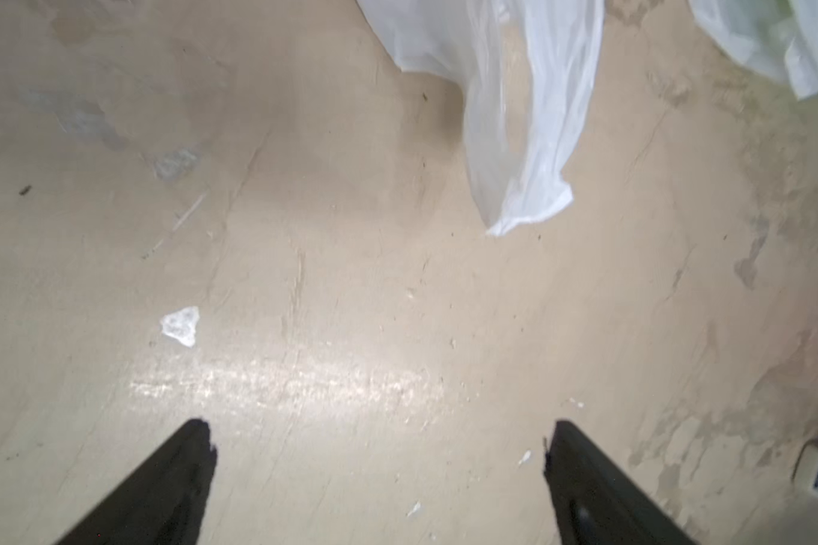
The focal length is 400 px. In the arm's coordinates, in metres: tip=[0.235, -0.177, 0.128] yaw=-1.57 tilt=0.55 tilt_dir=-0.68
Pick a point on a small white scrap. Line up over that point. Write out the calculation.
Small white scrap: at (182, 327)
Spot straight below the gripper: (301, 307)
Gap right in the image ≈ -0.055 m
Gap up in the image ≈ -0.003 m
Image right, in the arm's axes = (cos(yaw), sin(yaw)) = (cos(-1.57), sin(-1.57)) = (0.001, -1.000)
Image up, in the arm's axes = (-sin(yaw), cos(yaw)) = (1.000, 0.001)
Move = gap right × image right + gap up × image up = -0.055 × (0.001, -1.000) + (-0.003) × (1.000, 0.001) = (-0.003, 0.055) m
New position = tip + move = (0.235, -0.177) + (-0.003, 0.055) = (0.232, -0.122) m
Distance to move = √((-0.003)² + 0.055²) = 0.055 m
Lined up before moving (within 0.02 m)? 0.055 ≥ 0.02, so no
